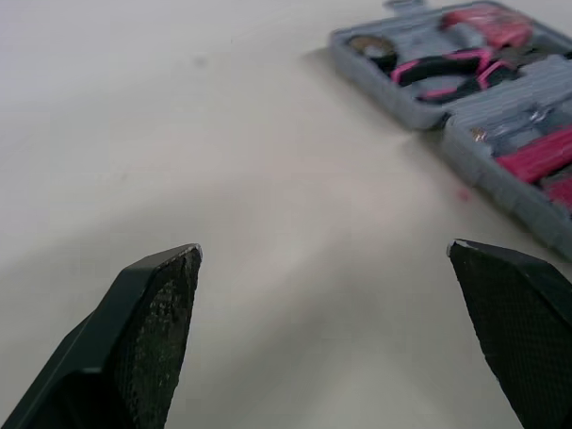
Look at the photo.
How far is the spot at (400, 29) from the spot at (178, 313)? Measure in mm. A rough figure will do. Reply in plain English. -> About 299 mm apart.
Can you tell how far the spot at (431, 48) is from the camera? Measure in mm. A rough figure will do. Reply in plain English. -> Somewhere near 291 mm.
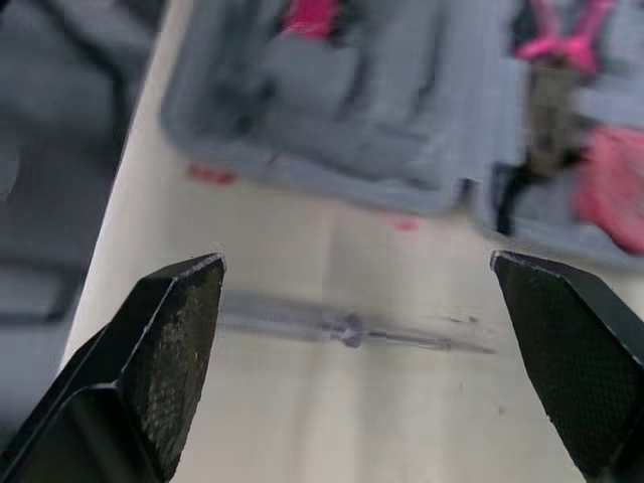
How far is the spot at (316, 212) from the spot at (379, 355)? Measure in mm. A rough figure will do. Reply in plain English. -> About 63 mm apart.
Can you tell how far the spot at (316, 212) is from the camera? Measure in mm. A rough figure will do. Reply in plain English. -> Somewhere near 161 mm.
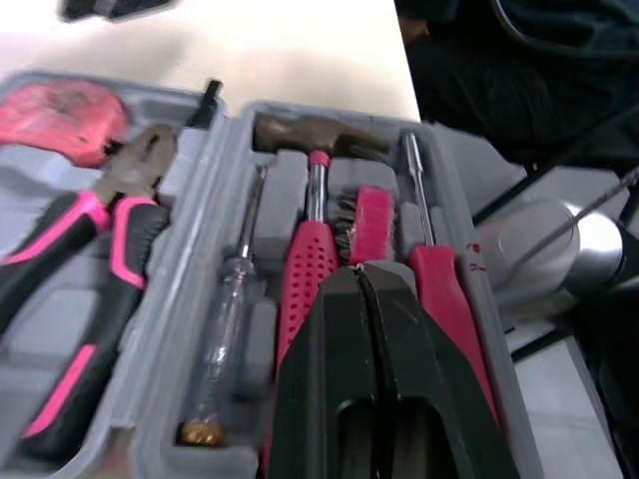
How far is the spot at (140, 307) from the spot at (275, 162)? Measure in mm. A rough figure will do. Reply in plain English. -> About 98 mm apart.
Can you tell how far the spot at (24, 423) is from the camera? Measure in mm. A rough figure will do. Reply in plain English. -> Somewhere near 110 mm.
